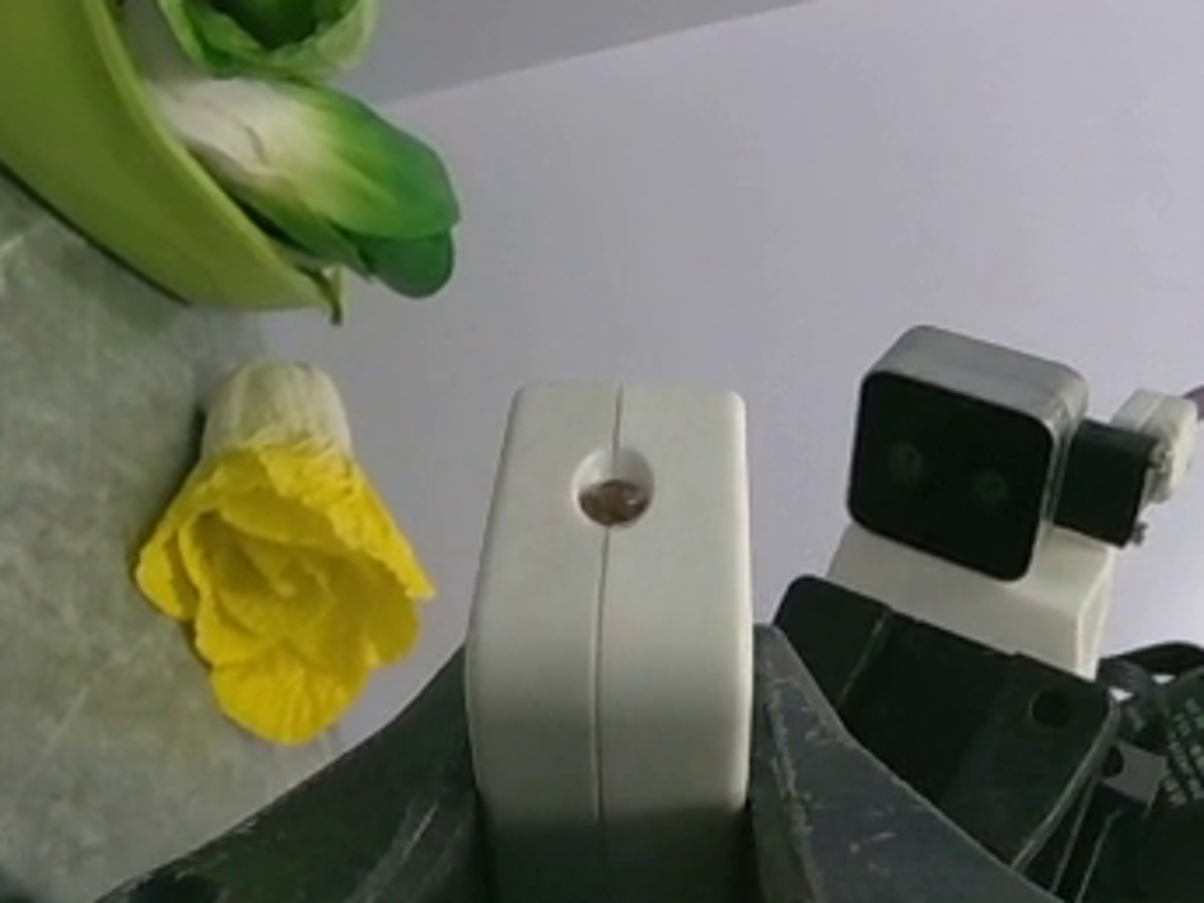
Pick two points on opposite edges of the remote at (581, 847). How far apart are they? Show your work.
Physical span ≈ 1.7 cm
Opposite edges: (491, 847), (733, 847)
Span in pixels = 733 - 491 = 242 px
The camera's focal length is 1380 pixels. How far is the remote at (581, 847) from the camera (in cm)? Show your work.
Depth = focal length × physical span / span in pixels = 1380 × 1.7 / 242 = 9.7 cm
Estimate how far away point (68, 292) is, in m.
0.605
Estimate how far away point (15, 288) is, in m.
0.553
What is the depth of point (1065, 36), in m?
1.012
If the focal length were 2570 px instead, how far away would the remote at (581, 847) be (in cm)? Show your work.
Depth = focal length × physical span / span in pixels = 2570 × 1.7 / 242 = 18.1 cm
